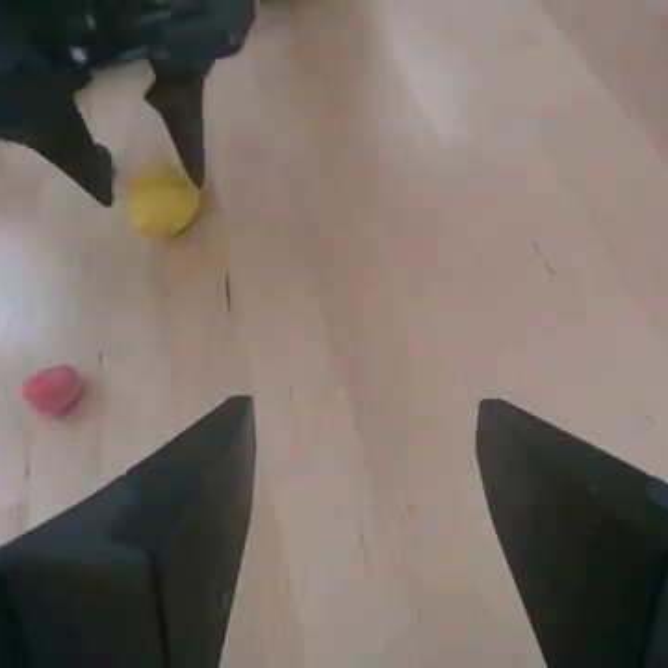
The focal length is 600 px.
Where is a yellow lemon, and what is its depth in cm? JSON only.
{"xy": [164, 193], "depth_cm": 37.1}
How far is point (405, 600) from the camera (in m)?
0.244
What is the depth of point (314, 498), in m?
0.277
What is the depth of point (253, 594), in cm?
26.5
